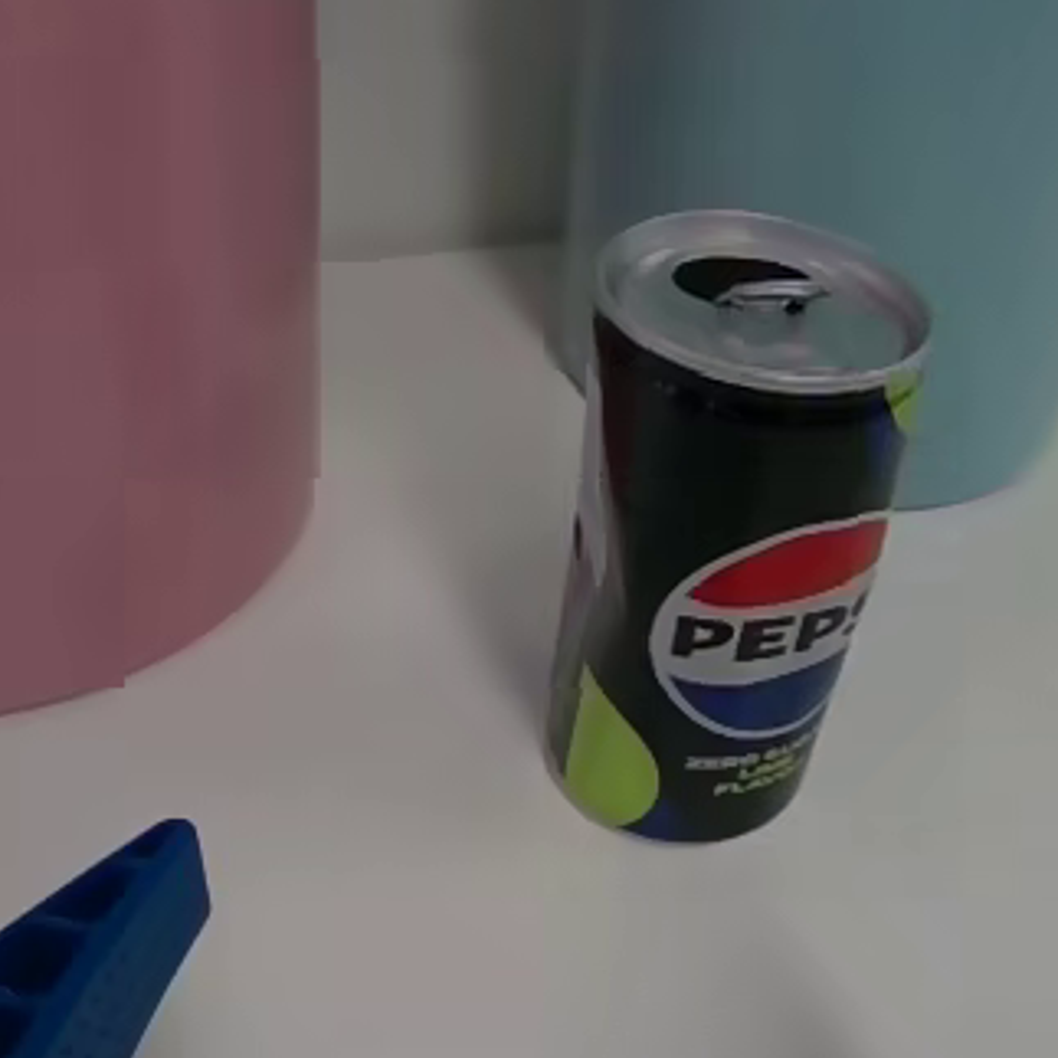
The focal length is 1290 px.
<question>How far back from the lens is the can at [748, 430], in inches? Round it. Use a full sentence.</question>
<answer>The distance between the lens and the can at [748, 430] is 7 inches.</answer>
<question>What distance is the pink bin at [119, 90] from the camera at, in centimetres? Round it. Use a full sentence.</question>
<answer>The distance between the lens and the pink bin at [119, 90] is 19 centimetres.</answer>
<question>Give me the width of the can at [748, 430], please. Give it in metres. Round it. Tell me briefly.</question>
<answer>Width-wise, the can at [748, 430] comes in at 0.05 metres.</answer>
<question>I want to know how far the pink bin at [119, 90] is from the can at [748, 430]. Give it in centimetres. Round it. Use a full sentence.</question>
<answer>The vector from the pink bin at [119, 90] to the can at [748, 430] has a length of 11 centimetres.</answer>
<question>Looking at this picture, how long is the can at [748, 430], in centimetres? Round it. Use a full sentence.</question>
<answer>The overall length of the can at [748, 430] works out to 11 centimetres.</answer>
